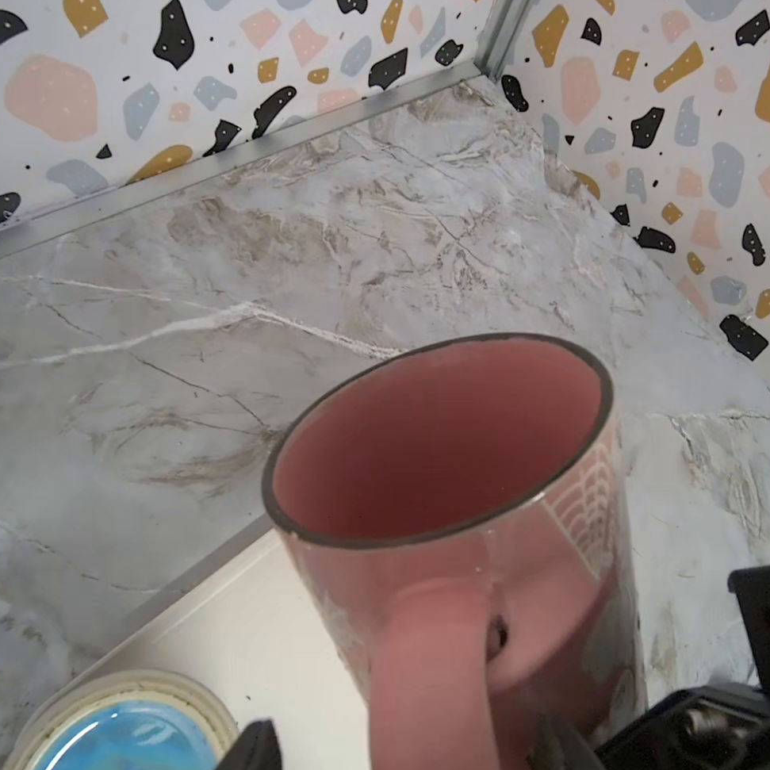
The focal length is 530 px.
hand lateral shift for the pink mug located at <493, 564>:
Right: 1.4 cm
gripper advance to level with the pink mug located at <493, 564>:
1.1 cm
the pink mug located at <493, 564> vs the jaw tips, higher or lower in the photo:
Higher
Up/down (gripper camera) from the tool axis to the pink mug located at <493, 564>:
Up
